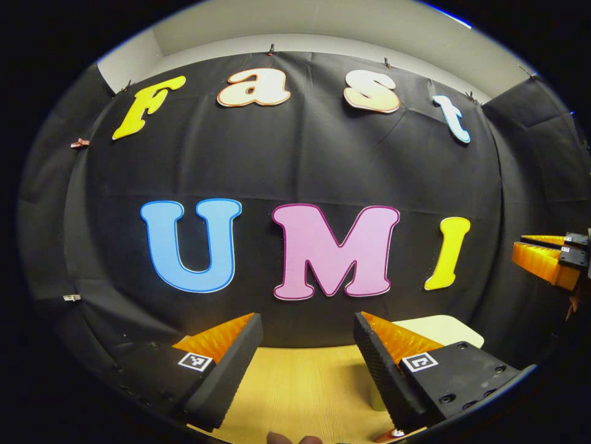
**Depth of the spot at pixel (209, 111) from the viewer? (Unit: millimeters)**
470 mm.

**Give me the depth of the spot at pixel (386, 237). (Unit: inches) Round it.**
20 in.

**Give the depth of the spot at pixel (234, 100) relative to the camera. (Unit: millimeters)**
470 mm.

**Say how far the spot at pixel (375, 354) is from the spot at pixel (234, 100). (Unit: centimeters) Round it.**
67 cm.

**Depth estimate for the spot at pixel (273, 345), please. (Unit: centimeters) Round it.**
57 cm.

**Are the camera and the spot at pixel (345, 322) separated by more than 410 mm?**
Yes.

